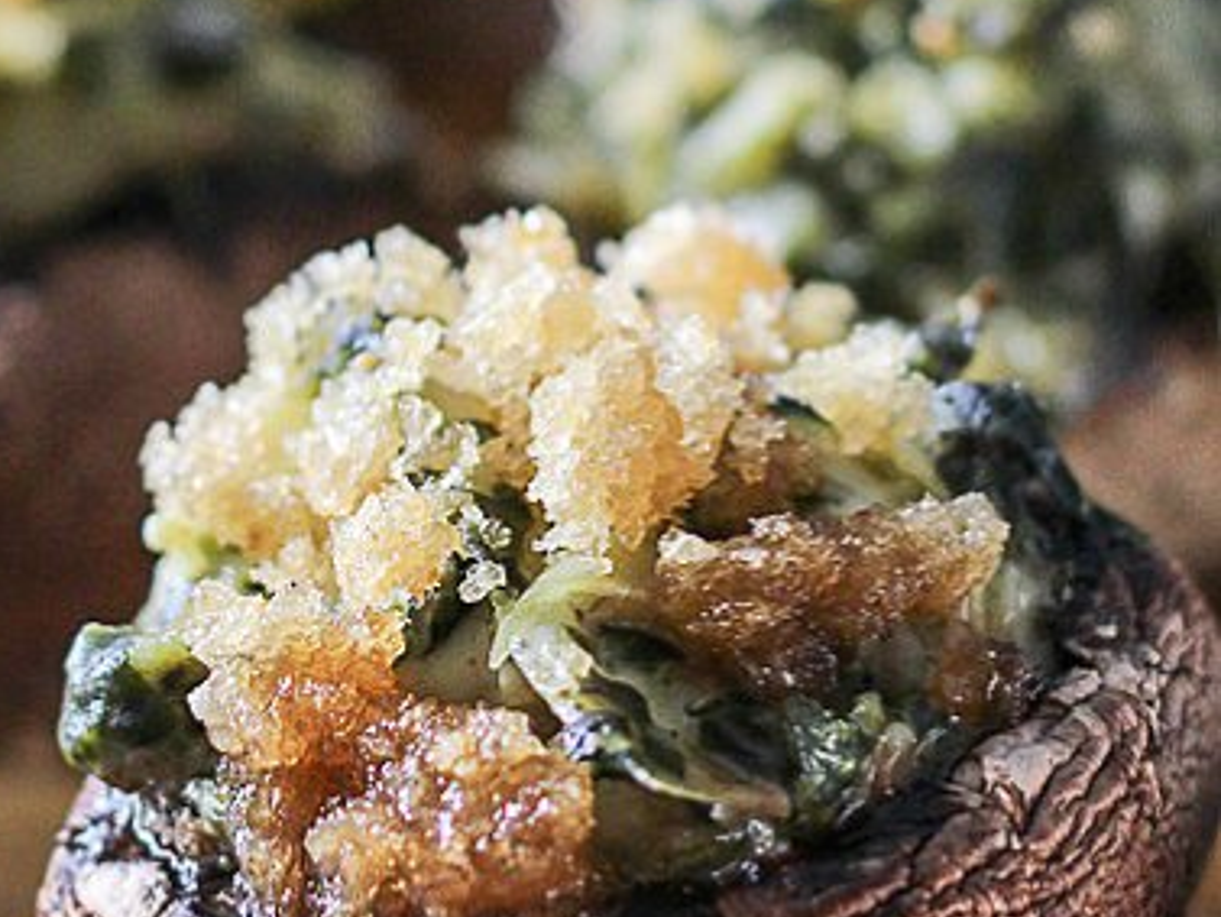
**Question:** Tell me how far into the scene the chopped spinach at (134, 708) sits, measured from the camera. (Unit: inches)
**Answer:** 6.5 in or so.

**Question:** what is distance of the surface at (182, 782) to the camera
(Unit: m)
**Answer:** I'd say 0.165 m.

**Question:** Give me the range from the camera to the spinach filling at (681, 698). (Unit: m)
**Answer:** Roughly 0.160 m from the viewpoint.

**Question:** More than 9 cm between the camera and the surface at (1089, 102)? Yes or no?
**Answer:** Yes.

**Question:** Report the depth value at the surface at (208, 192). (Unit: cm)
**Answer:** I'd estimate 23.5 cm.

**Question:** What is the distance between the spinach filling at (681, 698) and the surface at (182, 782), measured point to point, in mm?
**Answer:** roughly 20 mm

